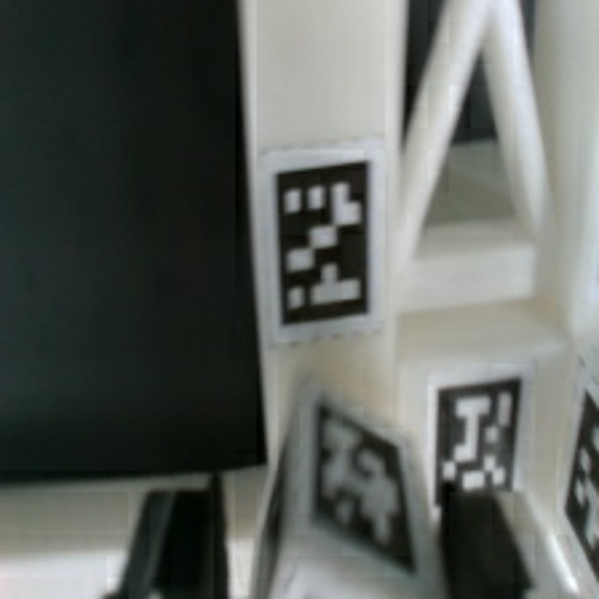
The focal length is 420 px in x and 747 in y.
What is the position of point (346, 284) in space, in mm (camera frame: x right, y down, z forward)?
(9, -1, 90)

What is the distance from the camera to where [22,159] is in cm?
18.1

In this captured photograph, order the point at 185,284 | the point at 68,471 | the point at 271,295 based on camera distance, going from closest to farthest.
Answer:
1. the point at 271,295
2. the point at 185,284
3. the point at 68,471

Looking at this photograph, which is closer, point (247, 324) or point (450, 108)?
point (450, 108)

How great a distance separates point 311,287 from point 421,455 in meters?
0.04

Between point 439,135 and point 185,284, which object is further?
point 185,284

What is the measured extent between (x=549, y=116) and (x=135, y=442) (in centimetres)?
19.8

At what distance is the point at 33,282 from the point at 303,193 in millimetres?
165

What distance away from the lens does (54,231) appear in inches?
7.44

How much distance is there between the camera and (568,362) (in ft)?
0.31

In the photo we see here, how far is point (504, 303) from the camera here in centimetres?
10.0

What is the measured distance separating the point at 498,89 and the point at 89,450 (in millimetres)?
209

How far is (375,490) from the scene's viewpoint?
0.242ft

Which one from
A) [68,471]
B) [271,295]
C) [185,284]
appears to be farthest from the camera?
[68,471]

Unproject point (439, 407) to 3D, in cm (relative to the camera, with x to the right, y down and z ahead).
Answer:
(3.2, 1.5, 9.8)

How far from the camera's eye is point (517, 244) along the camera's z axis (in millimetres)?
98

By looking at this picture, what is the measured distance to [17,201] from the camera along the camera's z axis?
0.18 meters

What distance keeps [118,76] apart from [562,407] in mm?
169

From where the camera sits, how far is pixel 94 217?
18.8cm

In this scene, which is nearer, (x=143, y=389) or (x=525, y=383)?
(x=525, y=383)

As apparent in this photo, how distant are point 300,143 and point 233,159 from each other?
0.11 meters

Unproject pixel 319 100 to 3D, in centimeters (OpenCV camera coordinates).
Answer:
(0.3, -2.1, 8.1)

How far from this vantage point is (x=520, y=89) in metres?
0.09
